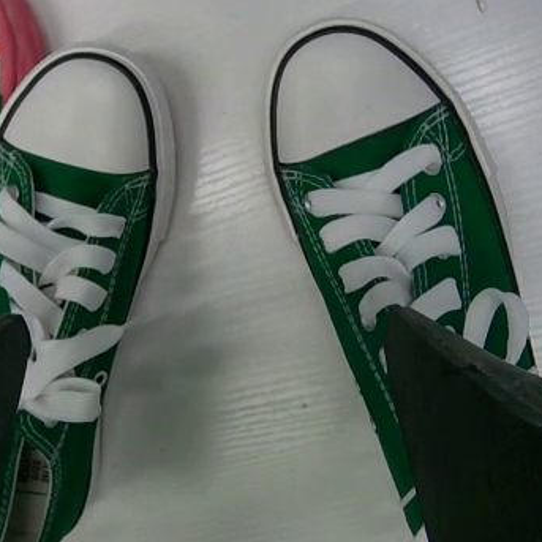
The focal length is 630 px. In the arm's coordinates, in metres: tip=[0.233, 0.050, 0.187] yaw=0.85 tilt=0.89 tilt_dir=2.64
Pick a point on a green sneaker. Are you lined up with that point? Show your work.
Green sneaker: at (76, 176)
Going straight down, the gripper lands at: (305, 277)
Offset right in the picture ~ -0.093 m
Offset up in the picture ~ 0.049 m
Picture right, in the arm's axes = (cos(yaw), sin(yaw)) = (cos(0.85), sin(0.85)) = (0.660, 0.751)
Picture up, in the arm's axes = (-sin(yaw), cos(yaw)) = (-0.751, 0.660)
Move = offset right * picture right + offset up * picture up = -0.093 * (0.660, 0.751) + 0.049 * (-0.751, 0.660) = (-0.098, -0.038) m
Target = tip + move = (0.233, 0.050) + (-0.098, -0.038) = (0.135, 0.012) m
Length of the move = sqrt((-0.098)**2 + (-0.038)**2) = 0.105 m
Lined up (within 0.02 m)? 0.105 >= 0.02, so no
